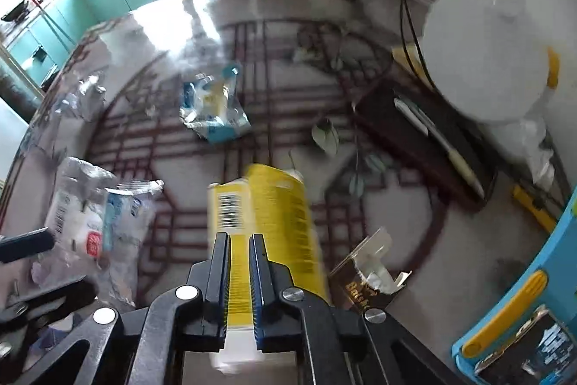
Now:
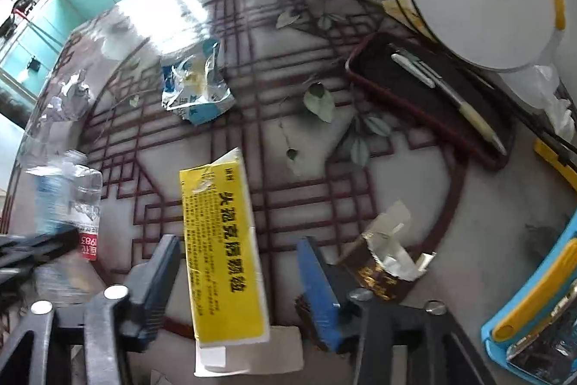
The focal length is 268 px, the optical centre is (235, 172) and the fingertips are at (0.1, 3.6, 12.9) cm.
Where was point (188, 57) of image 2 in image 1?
[207, 77]
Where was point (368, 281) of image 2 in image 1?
[353, 293]
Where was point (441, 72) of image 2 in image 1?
[436, 120]
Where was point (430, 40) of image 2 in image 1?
[429, 89]
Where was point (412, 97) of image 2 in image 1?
[408, 141]
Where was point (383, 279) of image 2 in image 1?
[366, 292]
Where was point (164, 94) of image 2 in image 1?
[182, 109]
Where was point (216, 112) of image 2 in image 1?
[233, 135]
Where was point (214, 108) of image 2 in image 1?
[231, 131]
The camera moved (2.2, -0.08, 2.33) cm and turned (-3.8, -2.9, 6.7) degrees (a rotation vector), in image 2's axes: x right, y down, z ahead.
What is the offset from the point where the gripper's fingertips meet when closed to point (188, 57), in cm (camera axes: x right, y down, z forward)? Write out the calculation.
In image 1: (207, 77)
Lens distortion: too large to triangulate
Depth ~ 28.2 cm
Right of the camera ~ -5.4 cm
Down from the camera ~ -13.1 cm
Offset = (right, down, depth) - fingertips = (-5.4, -13.1, 28.2) - (0.1, 3.6, 12.9) = (-5.5, -16.7, 15.3) cm
Between the fingers? no
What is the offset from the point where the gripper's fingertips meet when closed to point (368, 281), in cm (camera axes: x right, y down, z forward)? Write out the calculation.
In image 1: (353, 293)
Lens distortion: too large to triangulate
Depth ~ 12.3 cm
Right of the camera ~ 7.2 cm
Down from the camera ~ 5.9 cm
Offset = (right, down, depth) - fingertips = (7.2, 5.9, 12.3) - (0.1, 3.6, 12.9) = (7.1, 2.3, -0.6) cm
Between the fingers? no
